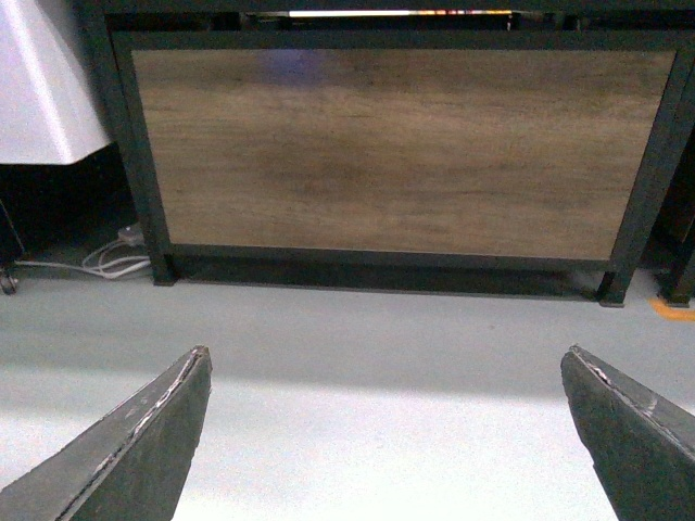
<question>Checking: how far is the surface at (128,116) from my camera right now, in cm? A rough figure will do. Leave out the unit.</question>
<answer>85</answer>
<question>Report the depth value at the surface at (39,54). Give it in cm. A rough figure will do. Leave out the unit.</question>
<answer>74</answer>
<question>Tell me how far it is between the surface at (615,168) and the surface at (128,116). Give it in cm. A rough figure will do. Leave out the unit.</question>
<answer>95</answer>
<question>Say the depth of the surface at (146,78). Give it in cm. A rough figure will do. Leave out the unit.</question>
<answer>81</answer>
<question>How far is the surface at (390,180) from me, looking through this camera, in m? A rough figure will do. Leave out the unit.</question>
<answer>0.87</answer>
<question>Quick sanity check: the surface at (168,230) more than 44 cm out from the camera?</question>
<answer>Yes.</answer>
